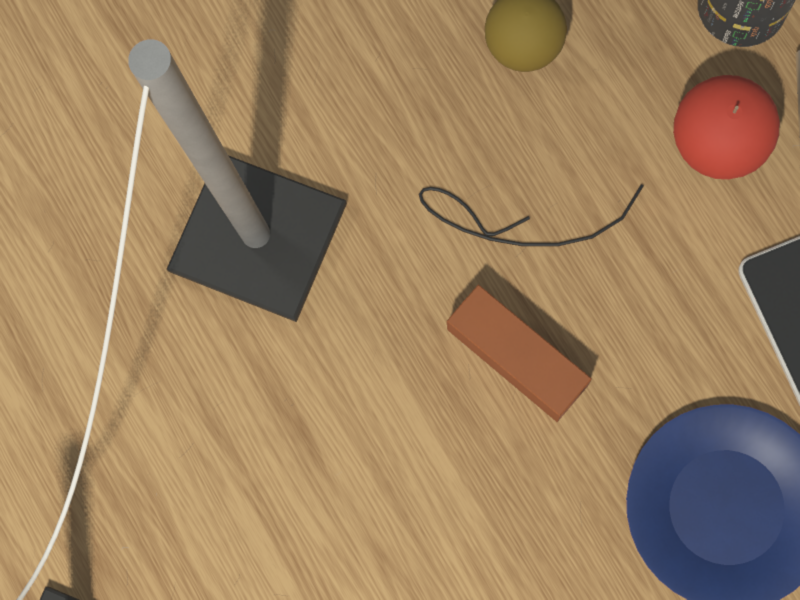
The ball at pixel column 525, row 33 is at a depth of 1145 mm.
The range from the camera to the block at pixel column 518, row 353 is 1117 mm.
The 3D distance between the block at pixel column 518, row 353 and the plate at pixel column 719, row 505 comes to 195 mm.
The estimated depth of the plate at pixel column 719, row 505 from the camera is 1122 mm.
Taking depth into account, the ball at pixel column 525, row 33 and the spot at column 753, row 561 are 446 mm apart.
